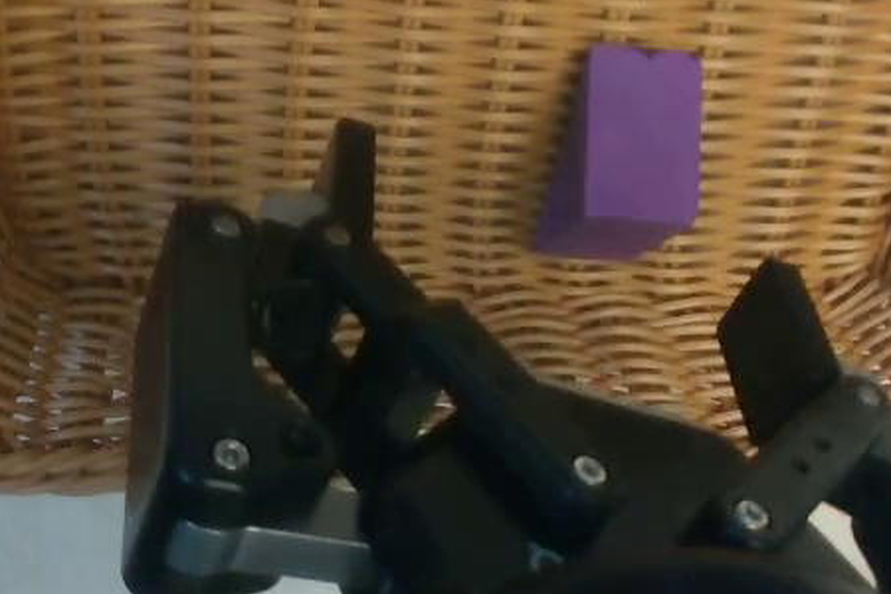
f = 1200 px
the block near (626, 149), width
3.5cm
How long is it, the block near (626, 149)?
5.4cm
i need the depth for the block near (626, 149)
28.9cm
